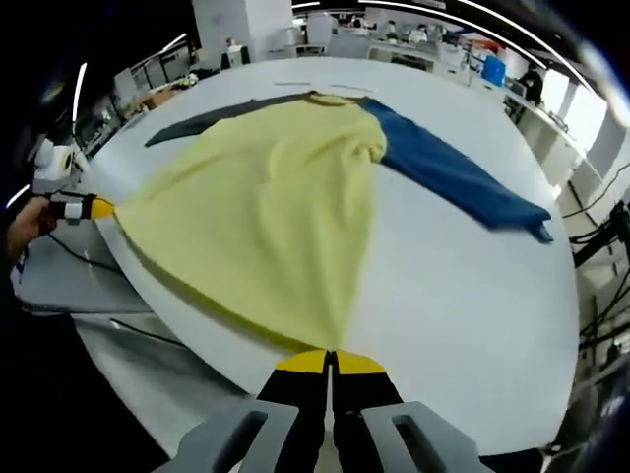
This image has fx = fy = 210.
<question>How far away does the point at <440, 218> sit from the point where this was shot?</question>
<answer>18.2 cm.</answer>
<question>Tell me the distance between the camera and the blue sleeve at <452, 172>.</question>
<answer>Close to 21.2 cm.</answer>
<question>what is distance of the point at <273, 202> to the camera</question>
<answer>The depth is 19.7 cm.</answer>
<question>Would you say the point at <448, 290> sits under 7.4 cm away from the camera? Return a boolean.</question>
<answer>False</answer>
